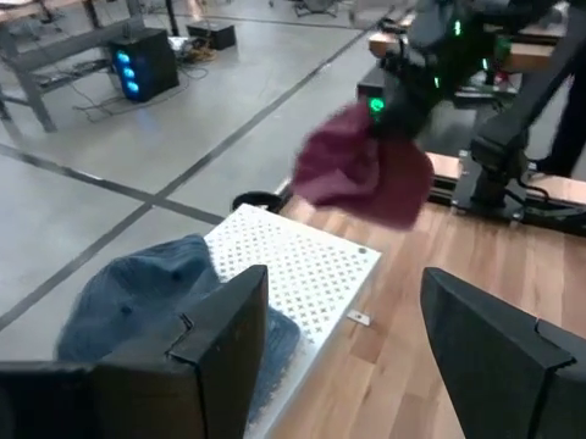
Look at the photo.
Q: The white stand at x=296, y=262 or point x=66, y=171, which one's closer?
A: the white stand at x=296, y=262
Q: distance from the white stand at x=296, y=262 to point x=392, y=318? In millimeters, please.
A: ~194 mm
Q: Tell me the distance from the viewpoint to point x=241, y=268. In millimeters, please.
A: ~486 mm
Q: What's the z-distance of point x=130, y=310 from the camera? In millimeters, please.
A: ~376 mm
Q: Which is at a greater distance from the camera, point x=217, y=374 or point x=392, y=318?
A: point x=392, y=318
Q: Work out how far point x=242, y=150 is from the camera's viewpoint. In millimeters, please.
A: ~2665 mm
